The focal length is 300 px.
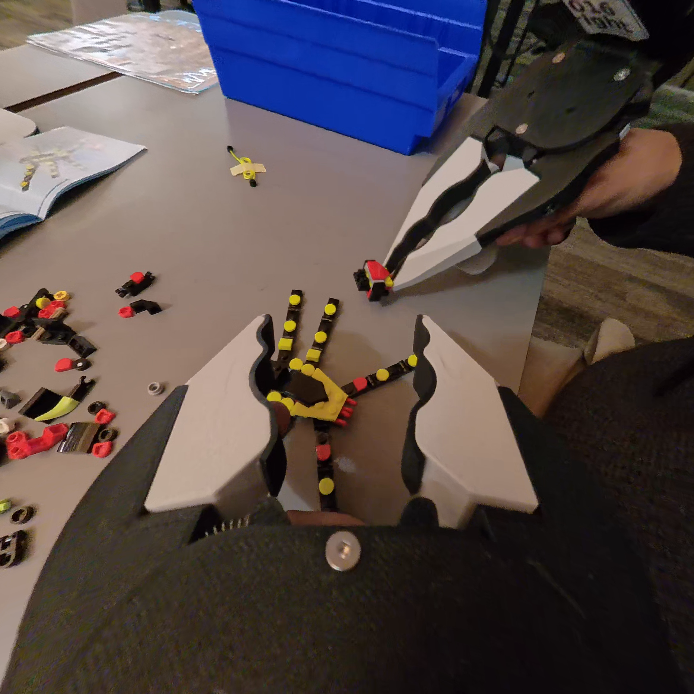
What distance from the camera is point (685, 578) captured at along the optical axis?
0.366 feet

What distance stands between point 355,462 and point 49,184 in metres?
0.345

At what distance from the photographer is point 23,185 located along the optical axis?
25.9cm

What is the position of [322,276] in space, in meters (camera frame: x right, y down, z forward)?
(-0.020, -0.057, 0.244)

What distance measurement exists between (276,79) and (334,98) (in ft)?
0.246

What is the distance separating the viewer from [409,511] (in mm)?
60

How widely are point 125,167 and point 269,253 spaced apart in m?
0.190

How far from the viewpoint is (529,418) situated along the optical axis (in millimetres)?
80

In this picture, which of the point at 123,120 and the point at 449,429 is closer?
the point at 449,429

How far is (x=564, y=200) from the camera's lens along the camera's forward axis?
0.159 metres

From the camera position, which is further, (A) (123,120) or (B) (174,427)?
(A) (123,120)

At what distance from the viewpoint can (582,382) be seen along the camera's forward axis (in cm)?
20.2

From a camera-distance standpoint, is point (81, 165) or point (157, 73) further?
point (157, 73)

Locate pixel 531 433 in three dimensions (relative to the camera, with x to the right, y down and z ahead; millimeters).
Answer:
(47, 22, 76)

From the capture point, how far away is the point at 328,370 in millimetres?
200

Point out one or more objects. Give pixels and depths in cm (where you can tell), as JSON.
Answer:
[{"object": "grey table", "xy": [262, 229], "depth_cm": 26.8}, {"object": "open instruction booklet", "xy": [49, 171], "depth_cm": 27.0}, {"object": "taped yellow string", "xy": [246, 168]}]

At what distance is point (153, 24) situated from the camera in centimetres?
51.9

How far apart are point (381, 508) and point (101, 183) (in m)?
0.369
